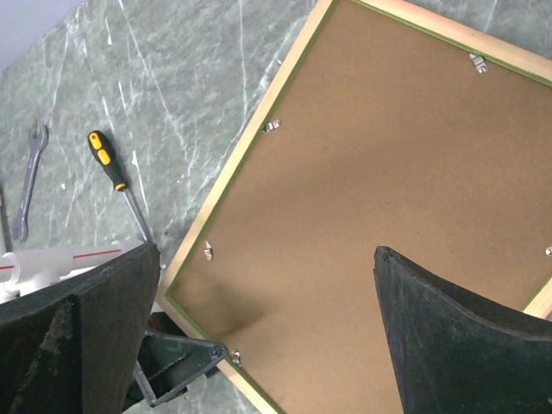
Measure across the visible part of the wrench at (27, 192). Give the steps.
Real size ≈ 21.5 cm
Edges: (19, 239), (40, 126)
Size in pixels = √((40 − 19)² + (239 − 126)²) = 115 px
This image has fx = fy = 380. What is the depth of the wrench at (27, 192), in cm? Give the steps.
Distance = focal length × real size / size in pixels = 380 × 21.5 / 115 = 71.0 cm
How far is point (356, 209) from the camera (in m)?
0.390
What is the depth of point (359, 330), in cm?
38.9
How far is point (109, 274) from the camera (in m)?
0.107
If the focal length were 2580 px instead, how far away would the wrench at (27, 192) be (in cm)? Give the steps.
Distance = focal length × real size / size in pixels = 2580 × 21.5 / 115 = 482.3 cm
